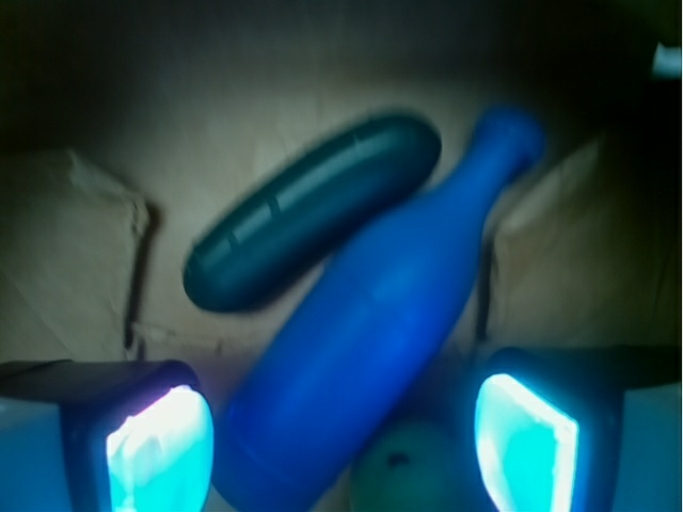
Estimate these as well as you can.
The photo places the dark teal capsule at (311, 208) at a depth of 3 inches.
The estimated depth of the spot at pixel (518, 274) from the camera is 4 inches.
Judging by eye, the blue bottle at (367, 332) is 3 inches from the camera.
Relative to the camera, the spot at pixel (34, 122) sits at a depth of 4 inches.
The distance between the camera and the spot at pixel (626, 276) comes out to 4 inches.
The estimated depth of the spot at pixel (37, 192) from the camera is 4 inches.
